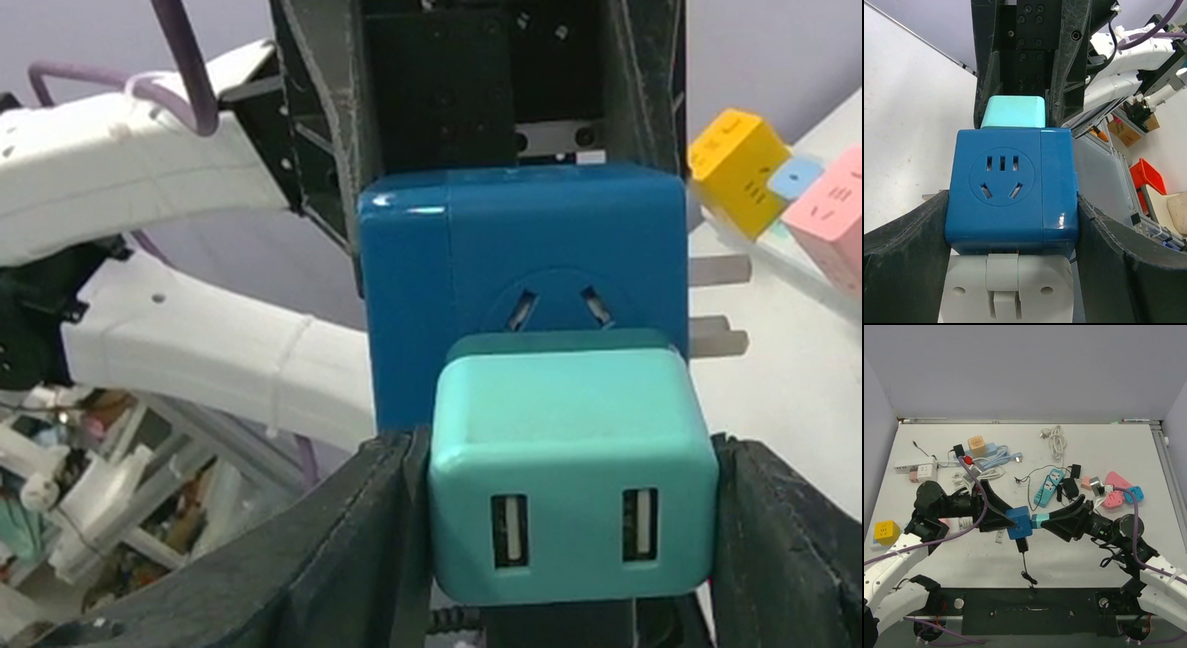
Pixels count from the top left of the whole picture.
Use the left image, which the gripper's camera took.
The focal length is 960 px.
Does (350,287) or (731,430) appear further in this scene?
(350,287)

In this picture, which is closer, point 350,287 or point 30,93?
point 30,93

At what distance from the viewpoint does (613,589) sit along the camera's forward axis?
5.04 inches

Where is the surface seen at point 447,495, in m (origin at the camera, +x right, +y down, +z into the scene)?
(0.003, 0.023, 0.128)

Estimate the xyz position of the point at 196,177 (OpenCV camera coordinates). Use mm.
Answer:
(-98, -63, 432)

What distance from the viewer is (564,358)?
0.490ft

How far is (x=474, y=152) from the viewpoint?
272 mm

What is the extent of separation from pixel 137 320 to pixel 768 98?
19.98 inches

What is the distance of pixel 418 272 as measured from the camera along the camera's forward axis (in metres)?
0.171

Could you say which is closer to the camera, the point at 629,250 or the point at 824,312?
the point at 629,250

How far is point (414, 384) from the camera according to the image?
0.578 feet

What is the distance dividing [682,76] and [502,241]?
0.098m

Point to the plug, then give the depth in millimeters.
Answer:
(573, 470), 126 millimeters

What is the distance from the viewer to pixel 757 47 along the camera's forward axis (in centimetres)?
72.3

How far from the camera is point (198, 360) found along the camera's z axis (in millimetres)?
525

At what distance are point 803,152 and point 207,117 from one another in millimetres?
494

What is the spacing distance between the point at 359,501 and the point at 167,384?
44.9cm

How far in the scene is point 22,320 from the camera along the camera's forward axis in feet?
1.690
